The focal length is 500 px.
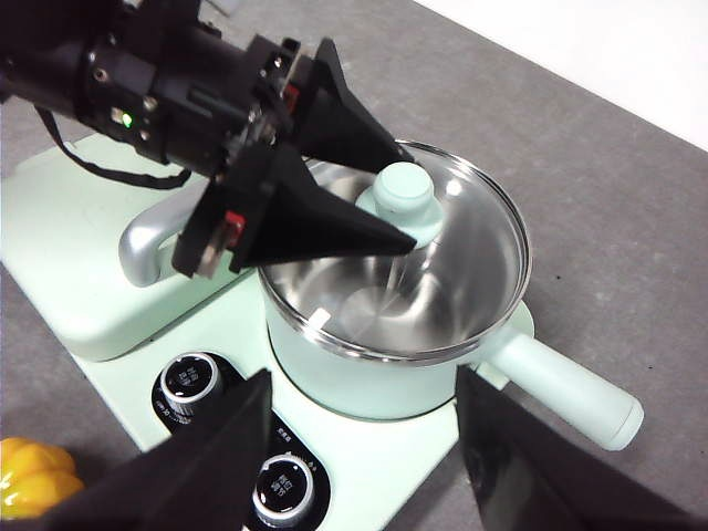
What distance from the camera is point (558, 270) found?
18.36 inches

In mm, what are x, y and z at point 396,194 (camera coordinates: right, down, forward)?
(17, -35, 248)

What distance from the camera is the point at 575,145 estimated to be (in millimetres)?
581

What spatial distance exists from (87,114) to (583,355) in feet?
1.269

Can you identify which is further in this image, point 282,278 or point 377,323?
point 377,323

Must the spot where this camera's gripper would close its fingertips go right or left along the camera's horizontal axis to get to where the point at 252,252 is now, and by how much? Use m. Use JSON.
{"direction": "left", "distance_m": 0.049}

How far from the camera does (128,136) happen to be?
0.205 metres

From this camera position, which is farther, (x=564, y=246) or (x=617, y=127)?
(x=617, y=127)

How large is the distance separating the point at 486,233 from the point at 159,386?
22.0cm

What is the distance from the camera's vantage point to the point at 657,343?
1.399ft

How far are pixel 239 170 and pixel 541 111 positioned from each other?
0.525 m

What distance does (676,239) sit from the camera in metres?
0.501

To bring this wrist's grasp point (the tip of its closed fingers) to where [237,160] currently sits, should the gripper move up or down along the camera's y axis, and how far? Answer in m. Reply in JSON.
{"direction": "up", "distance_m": 0.069}

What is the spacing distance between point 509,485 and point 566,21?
68.2 cm

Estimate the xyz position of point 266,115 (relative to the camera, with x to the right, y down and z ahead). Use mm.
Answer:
(-39, -61, 204)

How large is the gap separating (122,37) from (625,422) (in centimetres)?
28.7

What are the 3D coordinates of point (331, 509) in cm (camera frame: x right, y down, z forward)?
(-1.8, 13.7, 27.9)

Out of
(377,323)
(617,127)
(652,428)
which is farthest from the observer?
(617,127)

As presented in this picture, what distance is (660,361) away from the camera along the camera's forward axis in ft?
1.364

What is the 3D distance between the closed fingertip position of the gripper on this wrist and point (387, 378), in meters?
0.139

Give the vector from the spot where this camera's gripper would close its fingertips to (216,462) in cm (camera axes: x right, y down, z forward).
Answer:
(-2.6, 0.5, -3.7)

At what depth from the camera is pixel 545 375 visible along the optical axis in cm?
27.2

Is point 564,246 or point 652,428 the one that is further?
point 564,246

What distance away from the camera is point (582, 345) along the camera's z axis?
419 mm

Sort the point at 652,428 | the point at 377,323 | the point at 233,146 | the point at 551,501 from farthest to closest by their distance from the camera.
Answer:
the point at 652,428
the point at 377,323
the point at 233,146
the point at 551,501

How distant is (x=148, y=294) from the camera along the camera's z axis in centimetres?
31.7

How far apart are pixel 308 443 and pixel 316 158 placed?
16.9 centimetres
